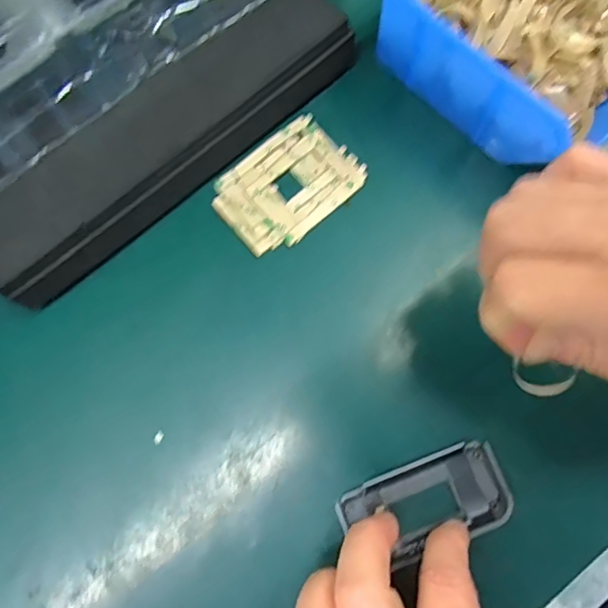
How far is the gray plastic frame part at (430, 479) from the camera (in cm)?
24.7
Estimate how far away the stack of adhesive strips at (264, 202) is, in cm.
28.4
